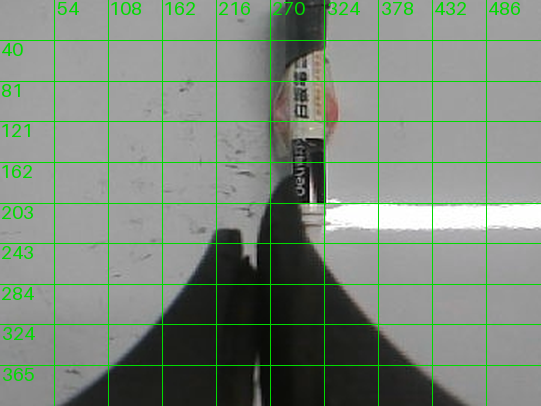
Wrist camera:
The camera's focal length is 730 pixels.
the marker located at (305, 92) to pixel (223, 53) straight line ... 2.1 in.
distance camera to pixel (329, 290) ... 4.0 in.
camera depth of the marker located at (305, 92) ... 12.4 in.
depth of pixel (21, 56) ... 13.5 in.
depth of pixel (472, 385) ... 13.1 in.
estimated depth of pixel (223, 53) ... 13.5 in.
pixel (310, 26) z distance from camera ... 12.5 in.
